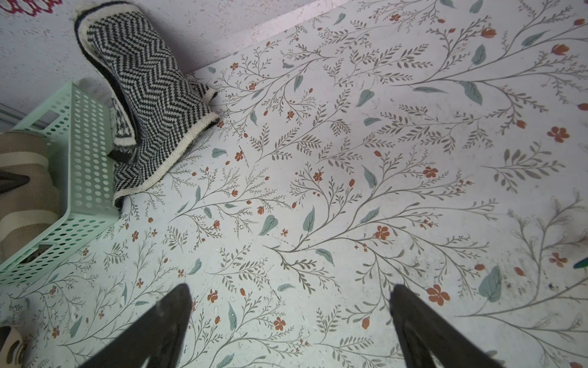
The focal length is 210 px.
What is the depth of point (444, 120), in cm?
26.4
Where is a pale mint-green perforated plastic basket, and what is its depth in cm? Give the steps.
Position in the image: (78, 136)
Opposite edges: (57, 265), (74, 84)
Apparent size = √((74 − 57)² + (265 − 84)²) = 182 px
Physical size ≈ 37.8 cm
Depth = focal length × physical size ÷ apparent size = 210 × 37.8 ÷ 182 = 43.6 cm
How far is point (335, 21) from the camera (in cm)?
37.2
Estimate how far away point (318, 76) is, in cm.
34.8
